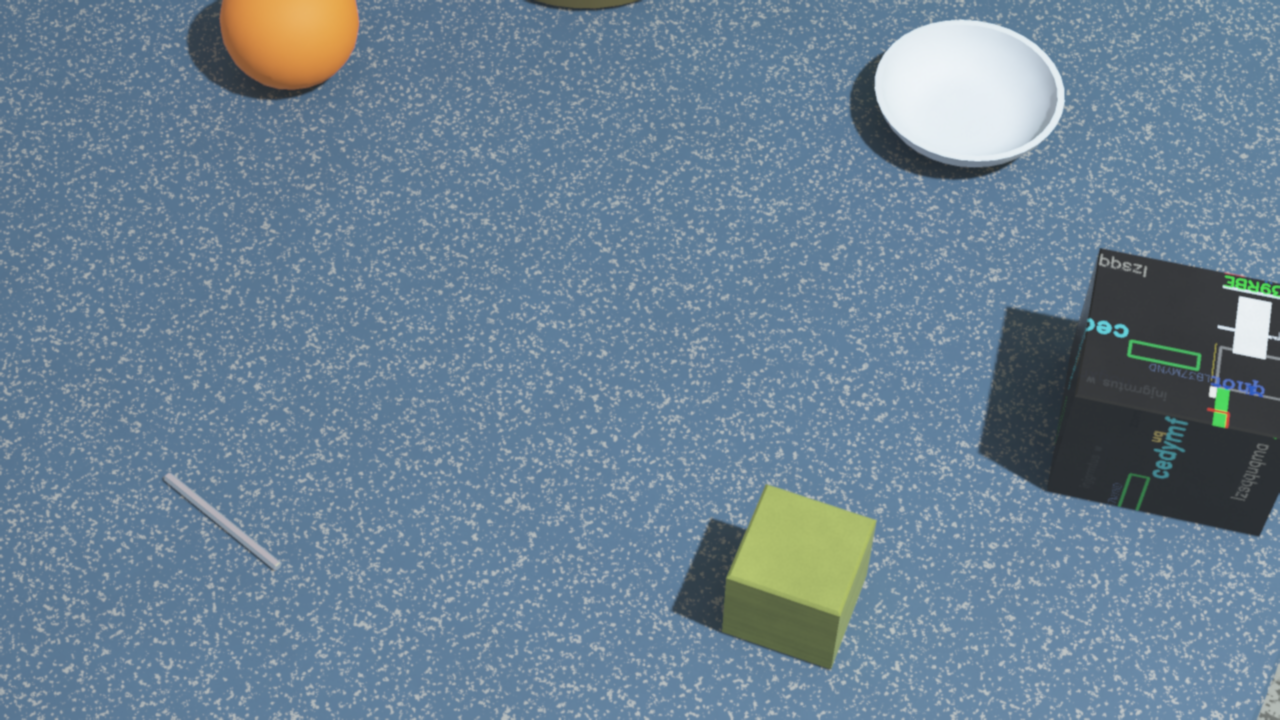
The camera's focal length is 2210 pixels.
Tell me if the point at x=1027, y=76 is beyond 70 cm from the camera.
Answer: Yes.
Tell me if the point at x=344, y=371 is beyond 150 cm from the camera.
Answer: No.
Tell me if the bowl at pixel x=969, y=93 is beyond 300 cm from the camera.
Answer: No.
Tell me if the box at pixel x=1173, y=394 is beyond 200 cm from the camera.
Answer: No.
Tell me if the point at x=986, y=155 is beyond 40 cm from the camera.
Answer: Yes.
